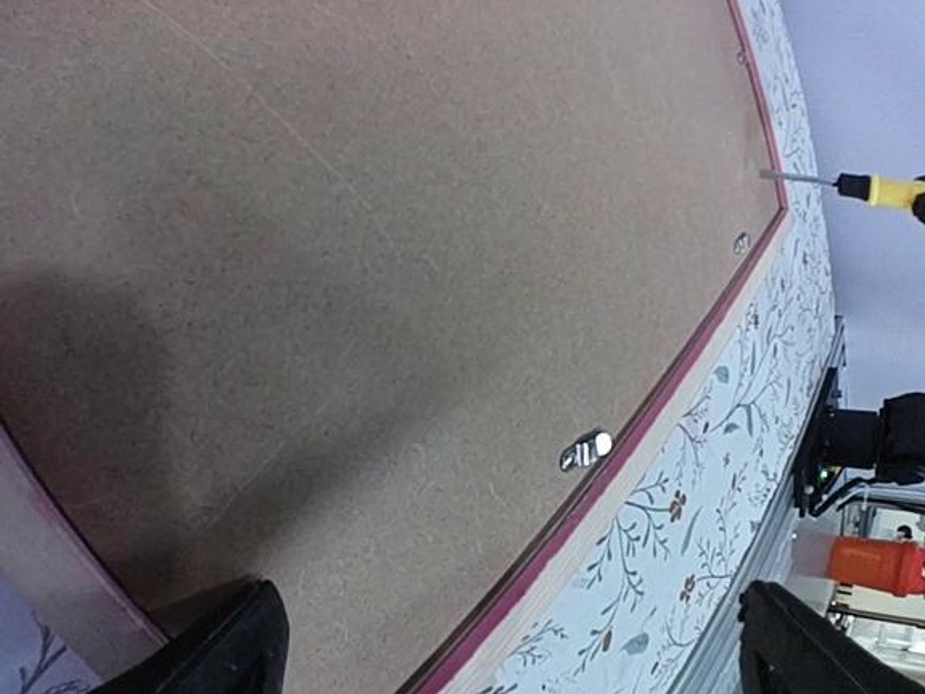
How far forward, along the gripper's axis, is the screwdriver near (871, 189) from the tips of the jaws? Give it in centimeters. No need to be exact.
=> 20 cm
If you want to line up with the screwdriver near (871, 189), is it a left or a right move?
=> right
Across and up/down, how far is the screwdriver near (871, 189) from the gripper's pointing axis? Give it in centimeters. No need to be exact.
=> right 20 cm, up 6 cm
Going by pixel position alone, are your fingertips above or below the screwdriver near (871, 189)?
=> below
